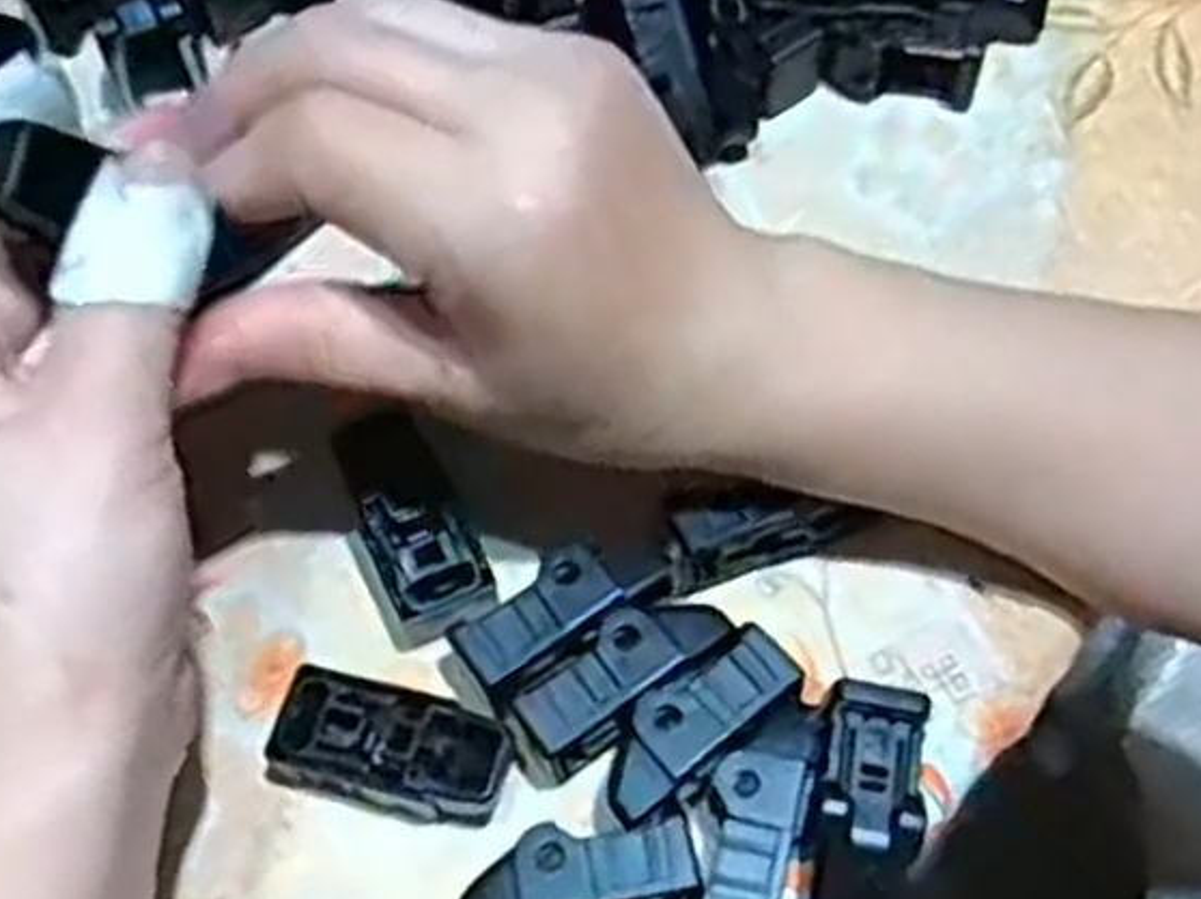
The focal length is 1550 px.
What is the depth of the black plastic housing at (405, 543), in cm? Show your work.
Edges: (354, 418), (453, 625)
Physical span ≈ 5.0 cm
Span in the image = √((453 − 354)² + (625 − 418)²) = 229 px
Depth = focal length × physical span ÷ span in the image = 1550 × 5.0 ÷ 229 = 33.8 cm
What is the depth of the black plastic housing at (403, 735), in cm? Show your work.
Edges: (276, 716), (503, 780)
Physical span ≈ 4.9 cm
Span in the image = √((503 − 276)² + (780 − 716)²) = 236 px
Depth = focal length × physical span ÷ span in the image = 1550 × 4.9 ÷ 236 = 32.2 cm
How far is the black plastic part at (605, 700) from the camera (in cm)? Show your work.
Edges: (528, 772), (721, 612)
Physical span ≈ 5.3 cm
Span in the image = √((721 − 528)² + (772 − 612)²) = 251 px
Depth = focal length × physical span ÷ span in the image = 1550 × 5.3 ÷ 251 = 32.7 cm
